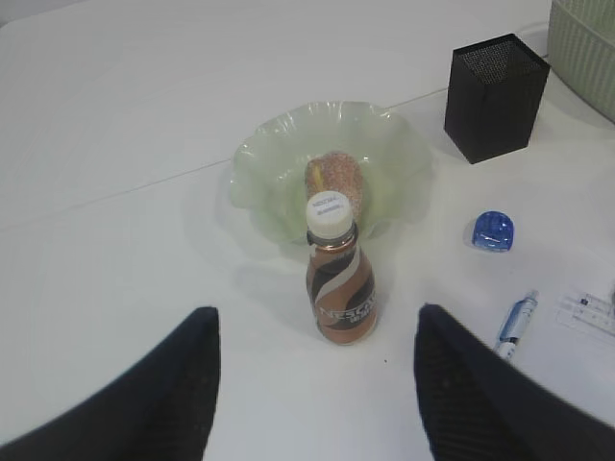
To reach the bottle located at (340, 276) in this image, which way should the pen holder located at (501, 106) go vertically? down
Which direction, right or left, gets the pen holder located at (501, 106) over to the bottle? left
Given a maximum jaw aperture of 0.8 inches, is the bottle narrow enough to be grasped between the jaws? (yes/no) no
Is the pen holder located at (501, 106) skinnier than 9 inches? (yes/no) yes
